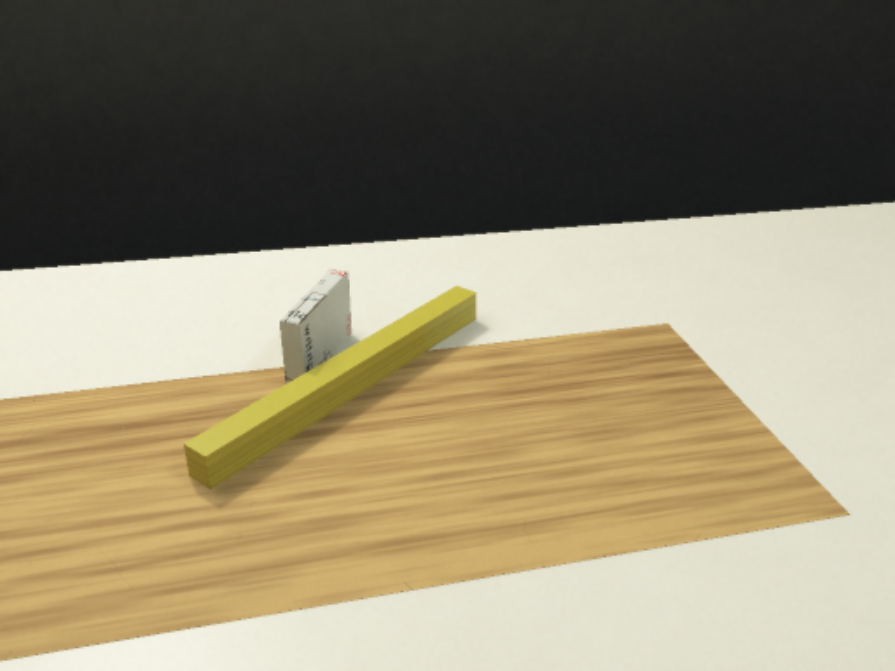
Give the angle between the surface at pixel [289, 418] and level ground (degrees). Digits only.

89

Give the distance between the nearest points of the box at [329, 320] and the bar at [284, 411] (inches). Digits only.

0.4

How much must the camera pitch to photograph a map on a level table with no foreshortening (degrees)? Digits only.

60

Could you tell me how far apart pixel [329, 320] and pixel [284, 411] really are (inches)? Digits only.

3.5

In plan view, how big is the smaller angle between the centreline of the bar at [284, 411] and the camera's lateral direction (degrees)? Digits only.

53

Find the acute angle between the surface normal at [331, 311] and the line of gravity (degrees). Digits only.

90

